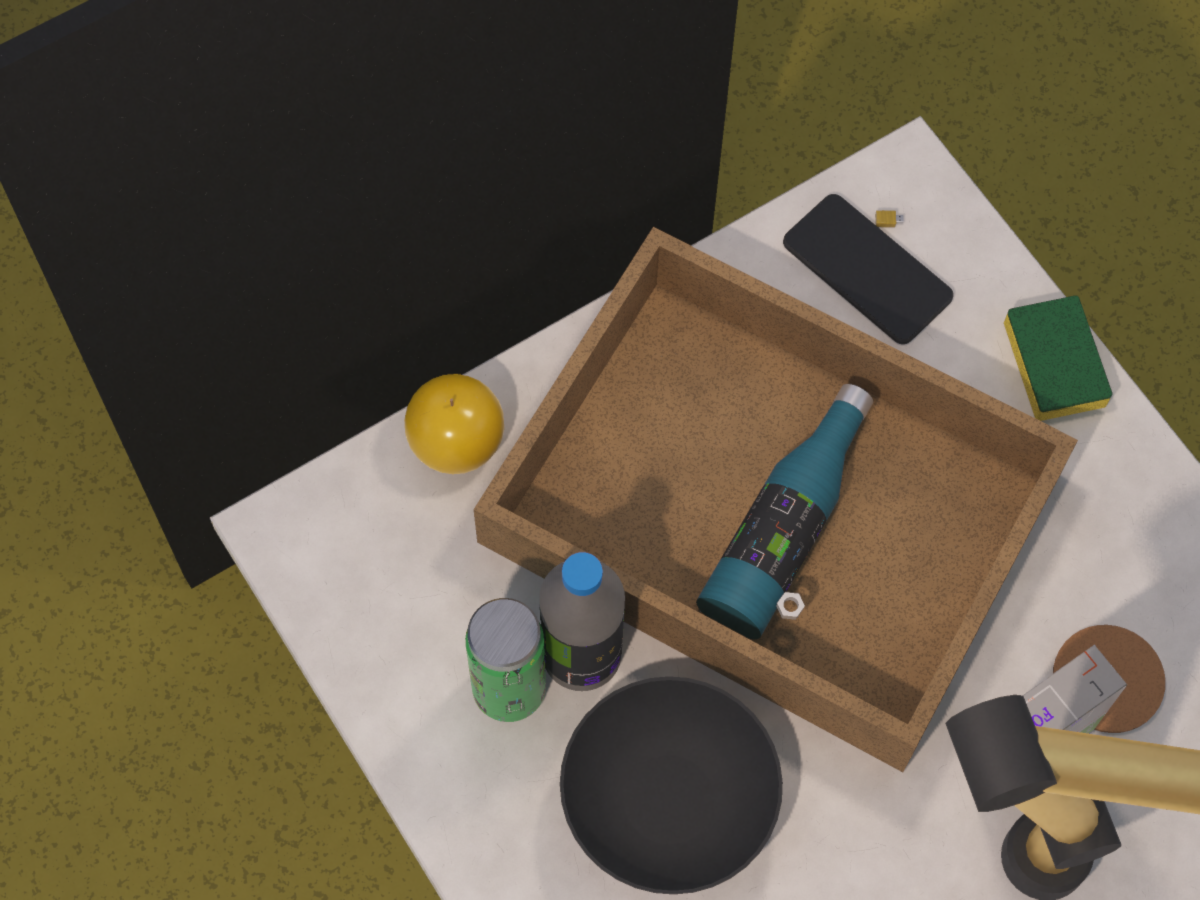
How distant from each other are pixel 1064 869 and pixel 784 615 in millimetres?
294

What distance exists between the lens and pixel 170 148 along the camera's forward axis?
1973 mm

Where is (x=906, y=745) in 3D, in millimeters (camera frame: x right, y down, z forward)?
(239, 231, 1766)

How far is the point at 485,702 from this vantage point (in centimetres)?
180.4

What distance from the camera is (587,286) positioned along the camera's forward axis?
8.914ft

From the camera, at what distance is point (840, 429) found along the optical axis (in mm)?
1894

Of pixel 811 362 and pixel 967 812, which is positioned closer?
pixel 967 812

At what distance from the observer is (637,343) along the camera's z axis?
197.4 cm

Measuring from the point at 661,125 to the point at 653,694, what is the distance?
864 mm

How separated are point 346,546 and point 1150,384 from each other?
1.37 metres

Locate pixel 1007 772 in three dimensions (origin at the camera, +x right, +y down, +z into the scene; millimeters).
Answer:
(246, 195, 1368)

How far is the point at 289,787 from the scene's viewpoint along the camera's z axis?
2.69 meters

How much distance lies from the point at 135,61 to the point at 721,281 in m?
0.52

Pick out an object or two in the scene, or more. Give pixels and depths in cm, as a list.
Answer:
- jar (506, 659): 171.0 cm
- sponge (1057, 358): 194.7 cm

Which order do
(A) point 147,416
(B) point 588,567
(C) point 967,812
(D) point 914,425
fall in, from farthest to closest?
(A) point 147,416 → (D) point 914,425 → (C) point 967,812 → (B) point 588,567

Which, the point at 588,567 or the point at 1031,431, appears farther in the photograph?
the point at 1031,431

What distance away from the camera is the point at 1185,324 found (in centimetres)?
294.2

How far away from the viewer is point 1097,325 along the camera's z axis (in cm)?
294.0
